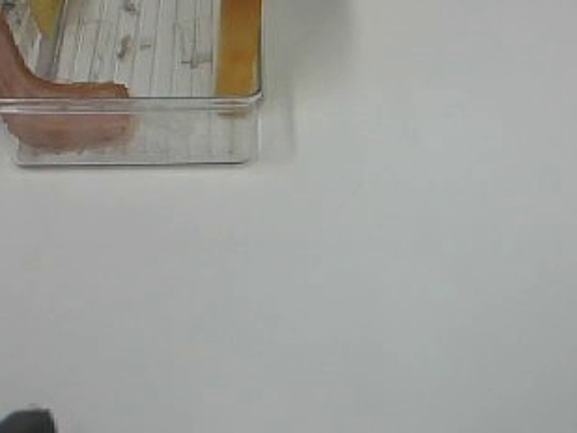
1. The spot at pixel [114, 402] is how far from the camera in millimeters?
384
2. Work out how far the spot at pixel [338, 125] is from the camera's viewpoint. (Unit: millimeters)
490
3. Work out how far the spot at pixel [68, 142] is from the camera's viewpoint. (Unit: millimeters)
458
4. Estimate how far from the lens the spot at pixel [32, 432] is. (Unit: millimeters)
108
